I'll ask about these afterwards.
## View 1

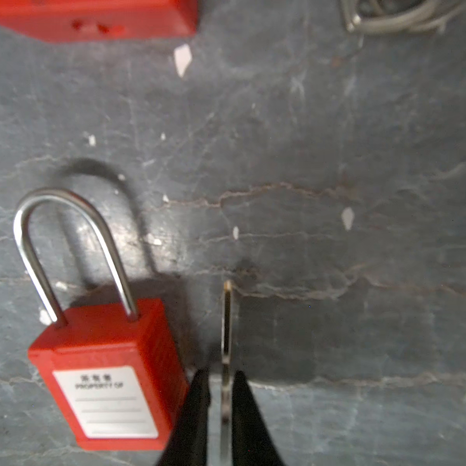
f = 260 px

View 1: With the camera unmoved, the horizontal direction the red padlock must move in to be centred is right.
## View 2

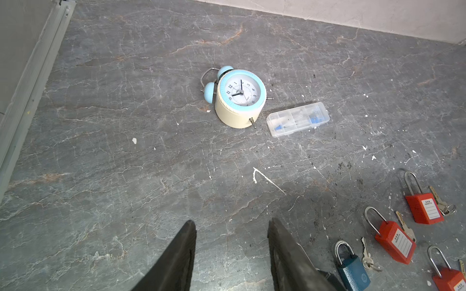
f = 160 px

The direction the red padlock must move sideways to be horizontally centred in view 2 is left.
